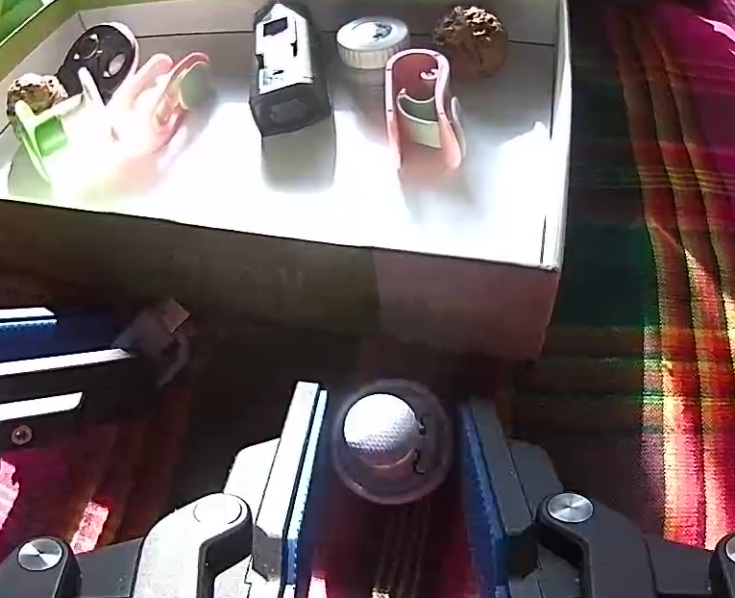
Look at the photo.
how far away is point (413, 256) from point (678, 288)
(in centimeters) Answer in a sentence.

The distance is about 8.1 centimetres.

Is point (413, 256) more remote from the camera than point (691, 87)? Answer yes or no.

No

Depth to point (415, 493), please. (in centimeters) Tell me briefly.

10.8 centimetres.

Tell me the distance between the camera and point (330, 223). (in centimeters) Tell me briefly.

Around 17.1 centimetres.

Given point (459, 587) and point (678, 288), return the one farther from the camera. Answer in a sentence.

I think point (678, 288).

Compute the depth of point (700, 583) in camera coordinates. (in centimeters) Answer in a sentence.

The depth is 6.5 centimetres.

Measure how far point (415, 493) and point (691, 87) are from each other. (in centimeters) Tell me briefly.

Roughly 18.7 centimetres in a straight line.

